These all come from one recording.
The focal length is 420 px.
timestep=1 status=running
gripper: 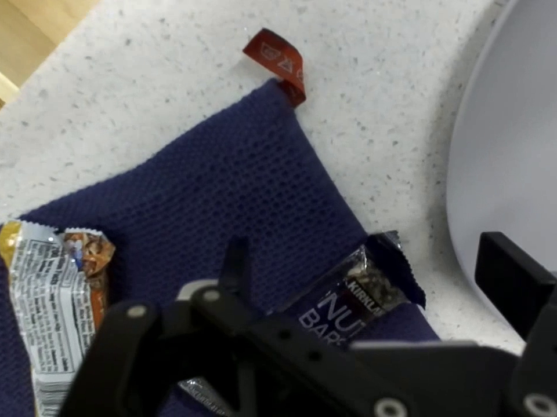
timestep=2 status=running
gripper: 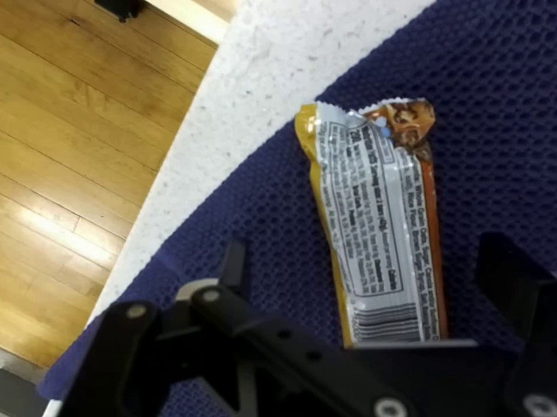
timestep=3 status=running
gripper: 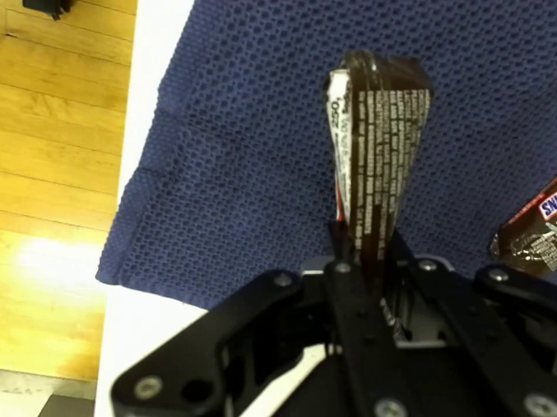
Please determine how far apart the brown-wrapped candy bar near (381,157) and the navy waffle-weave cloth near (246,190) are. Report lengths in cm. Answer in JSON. {"value_cm": 12.1}
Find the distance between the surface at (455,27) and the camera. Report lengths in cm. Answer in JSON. {"value_cm": 20.4}
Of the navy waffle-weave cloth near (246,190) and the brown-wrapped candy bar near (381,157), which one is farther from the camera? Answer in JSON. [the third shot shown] {"value": "navy waffle-weave cloth"}
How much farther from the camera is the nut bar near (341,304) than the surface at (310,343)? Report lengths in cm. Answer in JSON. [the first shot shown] {"value_cm": 12.5}
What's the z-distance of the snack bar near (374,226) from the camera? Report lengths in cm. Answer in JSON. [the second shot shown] {"value_cm": 14.9}
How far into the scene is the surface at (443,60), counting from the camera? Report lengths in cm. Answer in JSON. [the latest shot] {"value_cm": 21.1}
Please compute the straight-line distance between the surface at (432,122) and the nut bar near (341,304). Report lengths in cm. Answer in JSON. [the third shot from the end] {"value_cm": 9.8}
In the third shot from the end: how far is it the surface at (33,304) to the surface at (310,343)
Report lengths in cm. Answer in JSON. {"value_cm": 15.6}
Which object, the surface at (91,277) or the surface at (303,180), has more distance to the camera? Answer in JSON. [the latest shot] {"value": "surface at (91,277)"}
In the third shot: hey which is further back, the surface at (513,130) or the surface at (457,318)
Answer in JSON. {"value": "surface at (513,130)"}
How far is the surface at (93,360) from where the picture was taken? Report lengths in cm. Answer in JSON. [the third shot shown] {"value_cm": 139.8}
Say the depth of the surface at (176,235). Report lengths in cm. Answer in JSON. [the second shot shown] {"value_cm": 18.5}
